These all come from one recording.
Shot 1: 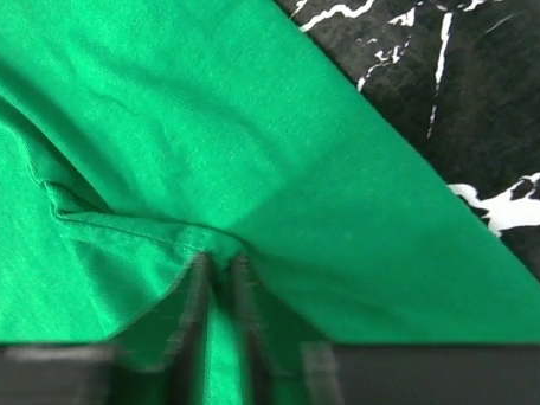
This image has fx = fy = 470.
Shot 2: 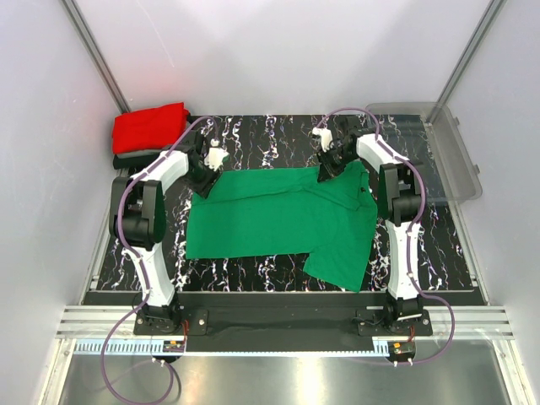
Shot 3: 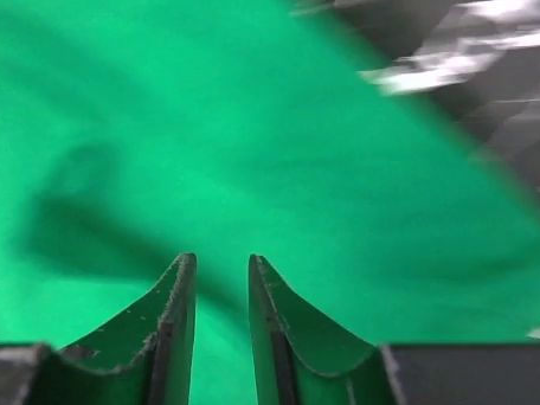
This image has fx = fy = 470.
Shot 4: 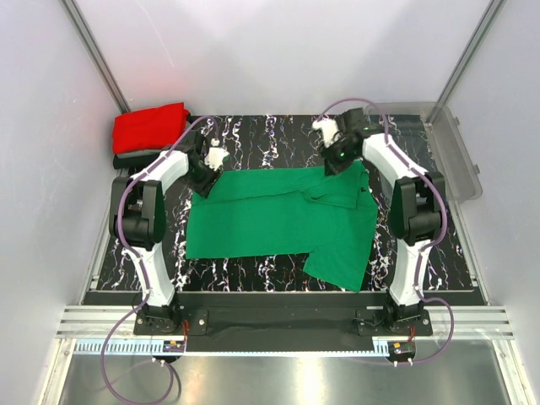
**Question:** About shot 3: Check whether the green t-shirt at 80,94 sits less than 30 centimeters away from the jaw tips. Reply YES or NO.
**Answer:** YES

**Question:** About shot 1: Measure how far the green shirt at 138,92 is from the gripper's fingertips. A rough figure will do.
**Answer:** approximately 6 centimeters

